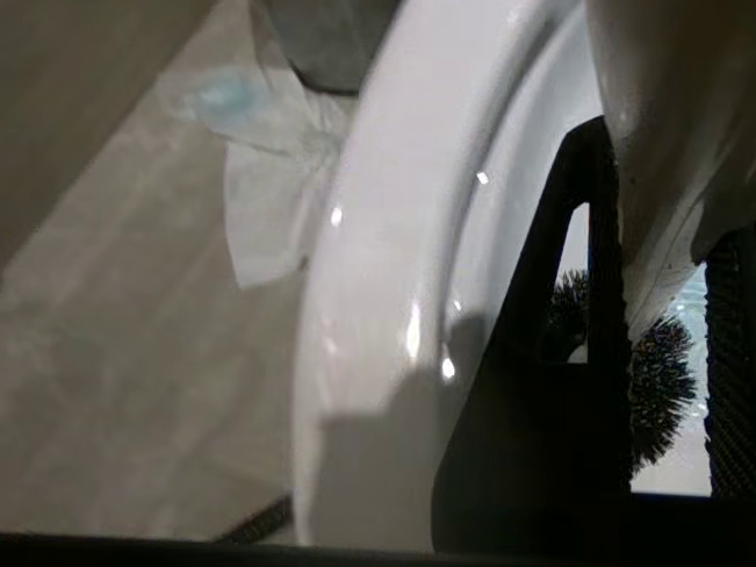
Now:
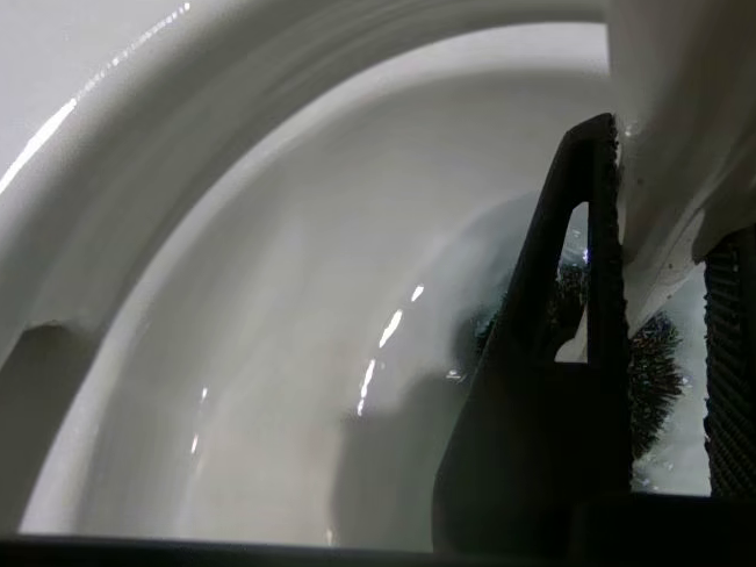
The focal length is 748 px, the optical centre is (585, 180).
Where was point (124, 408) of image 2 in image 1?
[557, 74]
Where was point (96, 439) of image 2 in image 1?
[546, 82]
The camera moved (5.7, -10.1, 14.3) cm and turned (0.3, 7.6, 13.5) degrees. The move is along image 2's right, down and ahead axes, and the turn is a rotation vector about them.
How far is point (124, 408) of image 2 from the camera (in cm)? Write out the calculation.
In image 1: (557, 74)
Lens distortion: small
With the camera's turn undone = (557, 74) rotated by (-0.3, -7.6, -13.5) degrees = (433, 98)
Disparity in y = 98 - 408 = -310 px
Pixels from centre = 98 - 180 = -82 px
Depth = (focal length · move down - pixels from centre · move ahead) / disparity = (748 · (-10.1) - (-82) · 14.3) / (-310) = (-7554.8 - (-1172.6)) / (-310) = -6382.2 / (-310) = 20.6 cm
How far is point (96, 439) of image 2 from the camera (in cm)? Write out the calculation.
In image 1: (546, 82)
Lens distortion: small
With the camera's turn undone = (546, 82) rotated by (-0.3, -7.6, -13.5) degrees = (424, 108)
Disparity in y = 108 - 439 = -331 px
Pixels from centre = 108 - 180 = -72 px
Depth = (focal length · move down - pixels from centre · move ahead) / disparity = (748 · (-10.1) - (-72) · 14.3) / (-331) = (-7554.8 - (-1029.6)) / (-331) = -6525.2 / (-331) = 19.7 cm
